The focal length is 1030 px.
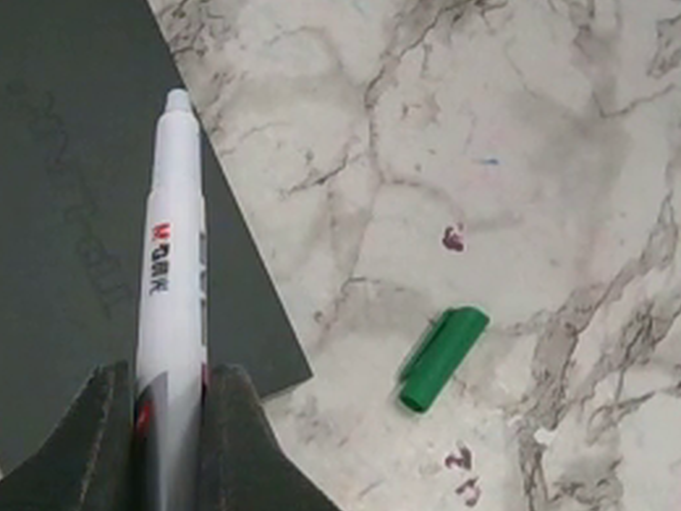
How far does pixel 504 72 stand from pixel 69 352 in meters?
0.209

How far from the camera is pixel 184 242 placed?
16.3 cm

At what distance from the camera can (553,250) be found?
39.5cm

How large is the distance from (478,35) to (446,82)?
0.089 ft

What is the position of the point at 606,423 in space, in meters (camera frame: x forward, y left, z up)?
(0.380, -0.094, -0.060)

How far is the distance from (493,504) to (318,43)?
179mm

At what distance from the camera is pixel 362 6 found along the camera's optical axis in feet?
1.323

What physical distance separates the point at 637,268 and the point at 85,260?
8.34 inches

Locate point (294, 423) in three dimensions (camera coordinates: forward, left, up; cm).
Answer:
(34.3, 1.6, -5.6)

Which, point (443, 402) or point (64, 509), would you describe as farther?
point (443, 402)

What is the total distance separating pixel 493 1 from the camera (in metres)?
0.423

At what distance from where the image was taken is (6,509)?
0.296 ft

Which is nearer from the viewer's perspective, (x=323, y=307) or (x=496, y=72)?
(x=323, y=307)

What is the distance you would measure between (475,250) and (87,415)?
10.94 inches

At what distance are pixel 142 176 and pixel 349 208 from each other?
82 millimetres

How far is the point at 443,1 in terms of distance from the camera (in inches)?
16.38

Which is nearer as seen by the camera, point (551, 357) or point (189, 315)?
point (189, 315)

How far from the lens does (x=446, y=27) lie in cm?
41.2

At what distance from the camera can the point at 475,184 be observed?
394 mm

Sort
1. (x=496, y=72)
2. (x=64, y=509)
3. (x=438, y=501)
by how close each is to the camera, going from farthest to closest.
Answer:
(x=496, y=72)
(x=438, y=501)
(x=64, y=509)

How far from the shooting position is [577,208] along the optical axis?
404 millimetres

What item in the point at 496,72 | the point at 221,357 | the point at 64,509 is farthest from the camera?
the point at 496,72

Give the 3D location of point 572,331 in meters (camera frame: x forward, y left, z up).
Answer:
(0.387, -0.084, -0.028)
